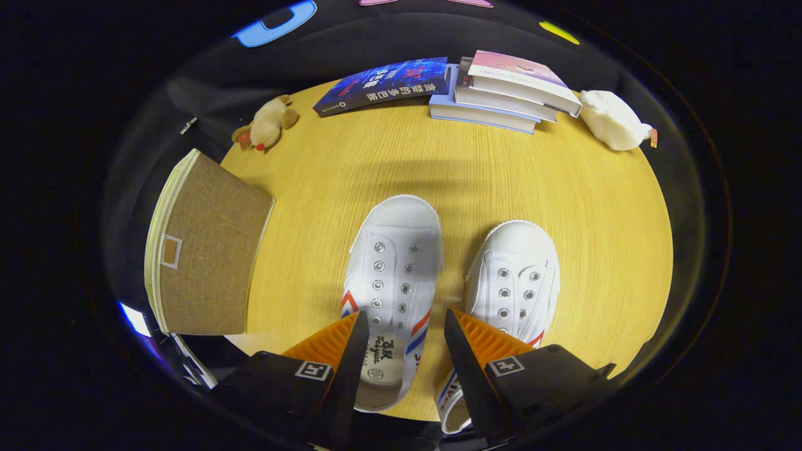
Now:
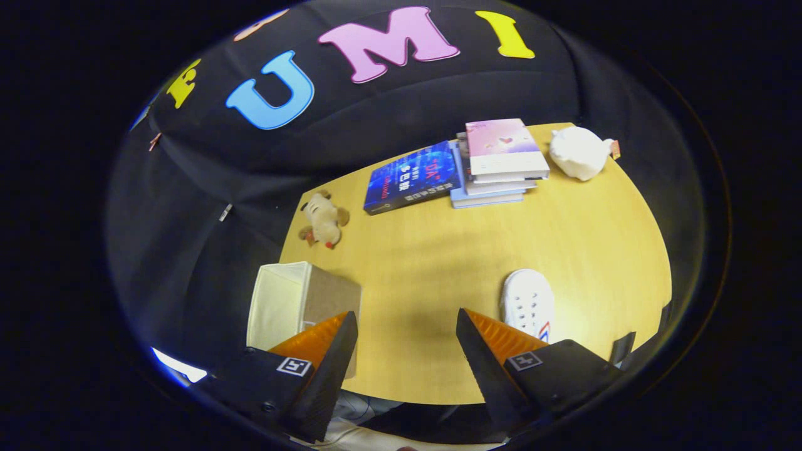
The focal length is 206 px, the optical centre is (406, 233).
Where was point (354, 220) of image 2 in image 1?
[301, 123]
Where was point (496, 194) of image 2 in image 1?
[497, 111]
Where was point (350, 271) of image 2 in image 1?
[270, 179]
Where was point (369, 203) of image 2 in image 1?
[322, 101]
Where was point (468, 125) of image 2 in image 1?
[479, 51]
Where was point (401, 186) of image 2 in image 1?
[366, 84]
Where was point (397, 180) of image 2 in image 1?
[366, 80]
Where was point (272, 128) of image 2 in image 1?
[258, 44]
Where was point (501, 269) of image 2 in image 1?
[481, 213]
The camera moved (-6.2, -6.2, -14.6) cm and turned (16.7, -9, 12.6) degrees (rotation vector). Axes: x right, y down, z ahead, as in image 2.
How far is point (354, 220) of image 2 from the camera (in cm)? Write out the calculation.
Match in image 1: (301, 123)
Lens distortion: too large to triangulate
Depth by eye ≈ 59.5 cm
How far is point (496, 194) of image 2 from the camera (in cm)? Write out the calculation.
Match in image 1: (497, 111)
Lens distortion: too large to triangulate
Depth by eye ≈ 39.7 cm
